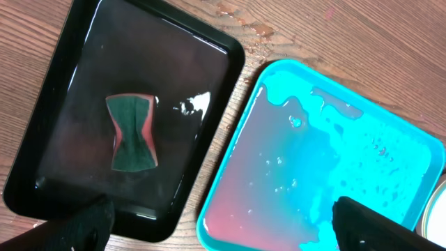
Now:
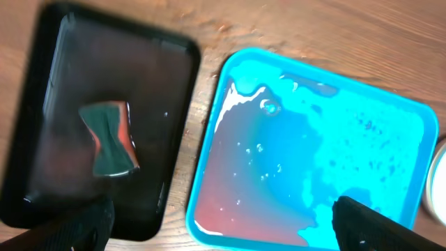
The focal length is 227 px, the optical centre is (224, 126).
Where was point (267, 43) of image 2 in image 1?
[303, 56]
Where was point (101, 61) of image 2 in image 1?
[134, 49]
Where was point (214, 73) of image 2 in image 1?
[247, 79]
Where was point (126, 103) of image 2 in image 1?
[155, 98]
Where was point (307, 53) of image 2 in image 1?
[339, 72]
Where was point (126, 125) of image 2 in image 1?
[152, 121]
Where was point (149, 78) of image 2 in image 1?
[182, 74]
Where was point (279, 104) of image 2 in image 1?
[305, 119]
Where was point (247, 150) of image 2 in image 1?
[267, 161]
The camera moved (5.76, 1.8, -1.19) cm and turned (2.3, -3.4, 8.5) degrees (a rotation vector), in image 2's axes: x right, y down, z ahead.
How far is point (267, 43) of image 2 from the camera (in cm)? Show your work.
Same point in image 1: (303, 56)
Lens distortion: small
Corrected for the turn = (303, 56) rotated by (-2.3, 3.4, -8.5) degrees = (307, 53)
Disparity in x = 307 − 267 = 40 px
Pixels from centre = 307 − 224 = 83 px
Depth = (focal length × move right − pixels from centre × move ahead) ÷ disparity = (227 × 5.76 − 83 × (-1.19)) ÷ 40 = (1307.52 − (-98.77)) ÷ 40 = 1406.29 ÷ 40 = 35.2 cm
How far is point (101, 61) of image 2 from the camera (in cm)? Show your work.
Same point in image 1: (134, 49)
Lens distortion: small
Corrected for the turn = (134, 49) rotated by (-2.3, 3.4, -8.5) degrees = (141, 73)
Disparity in x = 141 − 101 = 40 px
Pixels from centre = 141 − 224 = -83 px
Depth = (focal length × move right − pixels from centre × move ahead) ÷ disparity = (227 × 5.76 − (-83) × (-1.19)) ÷ 40 = (1307.52 − 98.77) ÷ 40 = 1208.75 ÷ 40 = 30.2 cm
